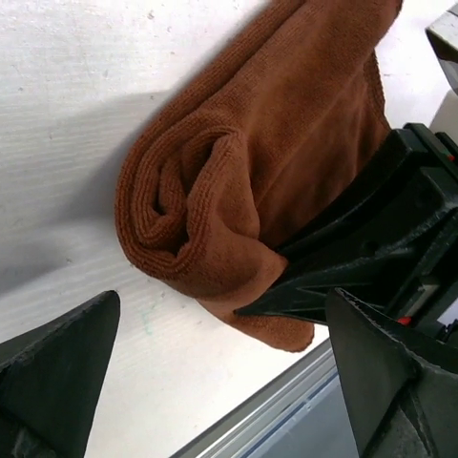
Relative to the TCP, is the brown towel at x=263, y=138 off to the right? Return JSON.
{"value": true}
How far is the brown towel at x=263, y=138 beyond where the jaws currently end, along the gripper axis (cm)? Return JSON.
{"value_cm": 7.6}
